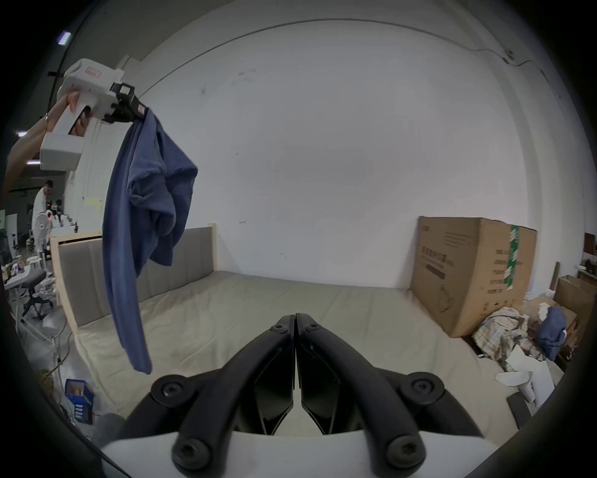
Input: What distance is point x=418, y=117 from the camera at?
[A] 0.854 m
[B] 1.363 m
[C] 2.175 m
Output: [A] 0.854 m
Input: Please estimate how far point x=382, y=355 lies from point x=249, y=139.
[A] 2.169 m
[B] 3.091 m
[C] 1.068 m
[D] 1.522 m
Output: [D] 1.522 m
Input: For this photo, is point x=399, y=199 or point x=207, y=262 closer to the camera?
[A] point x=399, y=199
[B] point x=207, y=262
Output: [A] point x=399, y=199
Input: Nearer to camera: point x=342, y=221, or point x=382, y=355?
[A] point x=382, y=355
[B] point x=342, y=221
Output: [A] point x=382, y=355
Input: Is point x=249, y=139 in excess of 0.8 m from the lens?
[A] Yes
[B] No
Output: [A] Yes
